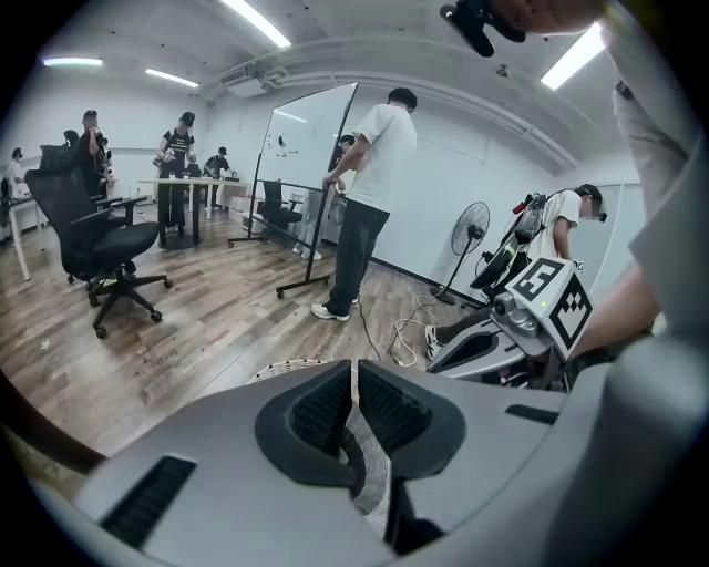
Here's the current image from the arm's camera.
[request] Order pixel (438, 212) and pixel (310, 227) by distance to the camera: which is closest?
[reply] Pixel (310, 227).
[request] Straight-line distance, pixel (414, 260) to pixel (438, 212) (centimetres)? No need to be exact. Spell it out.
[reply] Eighty-three centimetres.
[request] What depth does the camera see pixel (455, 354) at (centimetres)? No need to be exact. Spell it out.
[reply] Seventeen centimetres.
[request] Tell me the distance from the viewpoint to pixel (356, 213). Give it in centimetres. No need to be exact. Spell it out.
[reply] Ninety-four centimetres.
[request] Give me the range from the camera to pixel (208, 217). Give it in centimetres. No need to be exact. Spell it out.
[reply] Two hundred forty-four centimetres.
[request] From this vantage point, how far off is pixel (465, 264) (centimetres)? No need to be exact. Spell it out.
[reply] Two hundred thirty-one centimetres.
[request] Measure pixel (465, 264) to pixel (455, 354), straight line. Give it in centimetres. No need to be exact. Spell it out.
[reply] Two hundred seventy-two centimetres.
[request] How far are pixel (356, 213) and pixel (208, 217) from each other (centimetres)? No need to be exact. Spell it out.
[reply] Three hundred eighteen centimetres.
